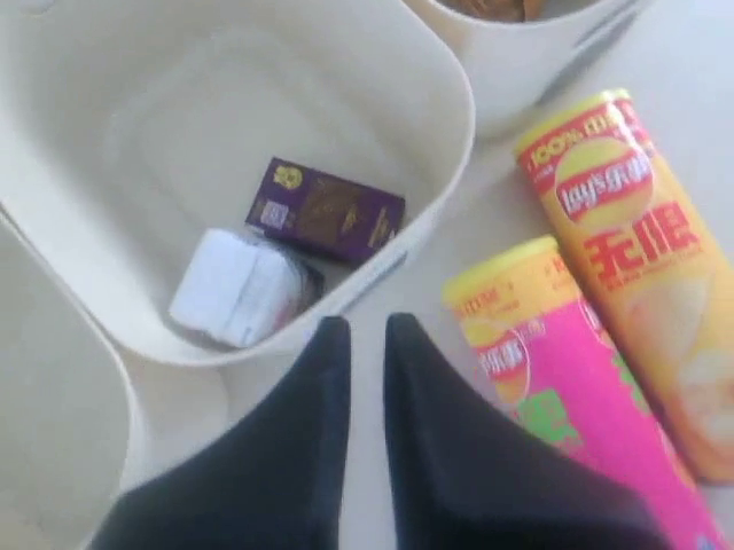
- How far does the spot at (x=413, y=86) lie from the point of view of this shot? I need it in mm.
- Somewhere near 278 mm.
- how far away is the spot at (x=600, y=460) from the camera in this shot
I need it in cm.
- 26 cm or so.
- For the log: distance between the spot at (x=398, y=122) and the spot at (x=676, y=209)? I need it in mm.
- Just about 155 mm.
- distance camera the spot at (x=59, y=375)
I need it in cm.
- It's roughly 36 cm from the lens.
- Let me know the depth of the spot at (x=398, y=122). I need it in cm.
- Roughly 33 cm from the viewpoint.
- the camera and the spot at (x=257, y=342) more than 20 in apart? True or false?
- False.
